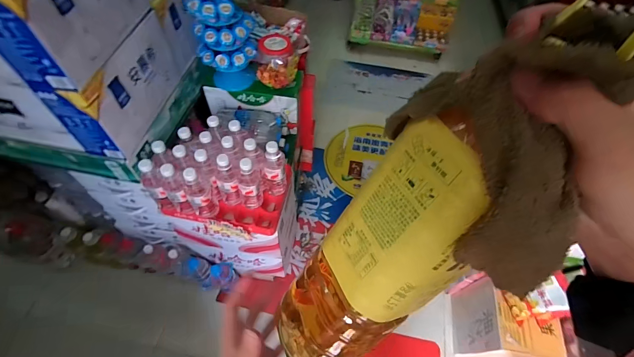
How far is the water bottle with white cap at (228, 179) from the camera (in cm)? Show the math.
Edge pixels: (221, 153), (231, 205)
True span ≈ 15.6 cm
Apparent span = √((231 - 221)² + (205 - 153)²) = 53 px
Focal length ≈ 310 px
Depth = focal length × true span / apparent span = 310 × 15.6 / 53 = 91.2 cm
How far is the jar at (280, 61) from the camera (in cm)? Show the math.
Edge pixels: (276, 32), (276, 89)
True span ≈ 19.0 cm
Apparent span = 89 - 32 = 57 px
Depth = focal length × true span / apparent span = 310 × 19.0 / 57 = 103.3 cm
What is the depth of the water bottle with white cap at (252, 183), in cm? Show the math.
Edge pixels: (246, 157), (253, 208)
True span ≈ 15.2 cm
Apparent span = √((253 - 246)² + (208 - 157)²) = 51 px
Depth = focal length × true span / apparent span = 310 × 15.2 / 51 = 92.4 cm
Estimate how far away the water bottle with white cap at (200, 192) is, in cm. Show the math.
Edge pixels: (190, 167), (209, 218)
True span ≈ 15.6 cm
Apparent span = √((209 - 190)² + (218 - 167)²) = 54 px
Depth = focal length × true span / apparent span = 310 × 15.6 / 54 = 89.6 cm
